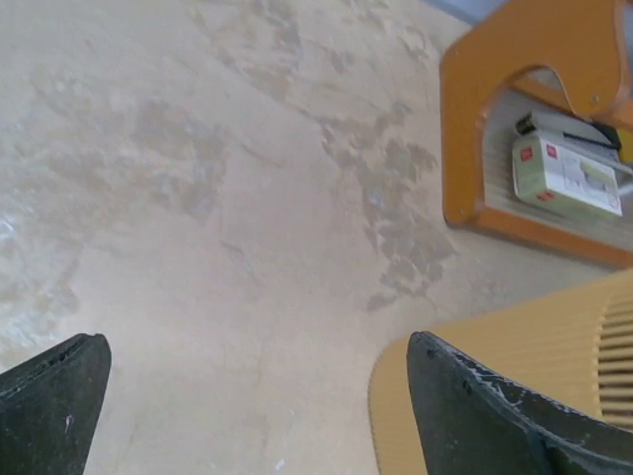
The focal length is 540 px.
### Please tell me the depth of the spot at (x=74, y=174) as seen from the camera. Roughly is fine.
35cm

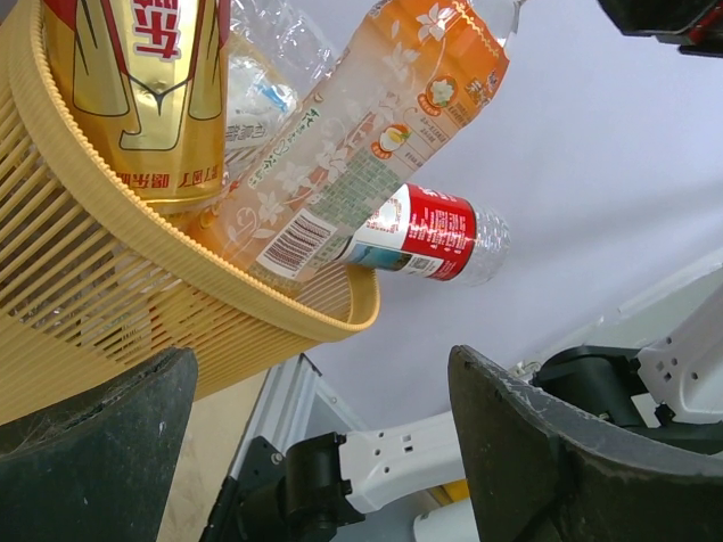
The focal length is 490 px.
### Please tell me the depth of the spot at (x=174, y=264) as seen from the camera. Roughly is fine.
20cm

